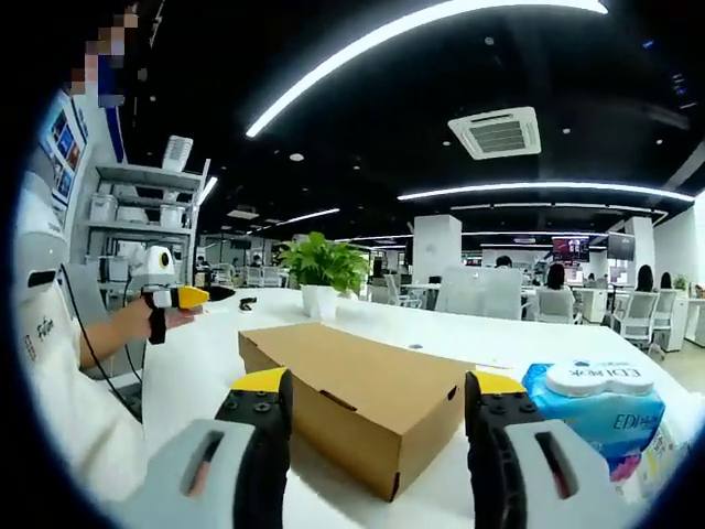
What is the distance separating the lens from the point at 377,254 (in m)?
5.891

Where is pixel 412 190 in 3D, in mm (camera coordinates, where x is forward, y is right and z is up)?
(4205, 789, 1503)

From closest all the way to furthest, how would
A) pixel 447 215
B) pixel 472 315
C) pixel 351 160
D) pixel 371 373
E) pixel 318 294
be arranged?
pixel 371 373 → pixel 318 294 → pixel 472 315 → pixel 351 160 → pixel 447 215

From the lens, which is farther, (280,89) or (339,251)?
(280,89)

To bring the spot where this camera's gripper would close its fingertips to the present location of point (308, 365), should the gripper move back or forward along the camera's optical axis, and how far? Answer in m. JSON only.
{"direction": "forward", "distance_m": 0.092}

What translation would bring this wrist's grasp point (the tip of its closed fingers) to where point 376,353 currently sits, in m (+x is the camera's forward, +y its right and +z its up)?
(0.148, -0.005, -0.049)

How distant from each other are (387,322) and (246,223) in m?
5.678

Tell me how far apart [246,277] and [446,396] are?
6299 millimetres

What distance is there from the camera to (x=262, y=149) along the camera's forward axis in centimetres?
288.3

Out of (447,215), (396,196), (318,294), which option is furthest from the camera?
(447,215)

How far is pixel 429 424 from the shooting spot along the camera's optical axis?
0.475 ft

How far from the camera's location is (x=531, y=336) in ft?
2.025

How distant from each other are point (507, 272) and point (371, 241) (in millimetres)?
5028

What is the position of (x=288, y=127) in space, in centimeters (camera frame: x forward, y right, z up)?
(243.4, -106.6, 181.7)

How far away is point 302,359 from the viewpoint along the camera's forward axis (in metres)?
0.232

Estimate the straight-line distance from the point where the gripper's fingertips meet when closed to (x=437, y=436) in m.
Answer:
0.118

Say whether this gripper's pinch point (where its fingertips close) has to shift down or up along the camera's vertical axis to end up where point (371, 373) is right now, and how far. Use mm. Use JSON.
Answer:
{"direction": "down", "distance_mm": 47}

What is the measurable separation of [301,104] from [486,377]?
2.836 m

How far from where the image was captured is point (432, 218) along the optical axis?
5748 mm

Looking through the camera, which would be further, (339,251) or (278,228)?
(278,228)

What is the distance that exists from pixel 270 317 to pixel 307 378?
693 millimetres

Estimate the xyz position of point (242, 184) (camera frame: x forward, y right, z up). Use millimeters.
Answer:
(3963, -2602, 1711)

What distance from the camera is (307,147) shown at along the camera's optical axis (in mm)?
2933

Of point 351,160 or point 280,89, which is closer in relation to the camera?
point 280,89

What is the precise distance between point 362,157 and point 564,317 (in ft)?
11.178

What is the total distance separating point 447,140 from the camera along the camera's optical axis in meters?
2.550

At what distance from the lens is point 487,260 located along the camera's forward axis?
580.3cm
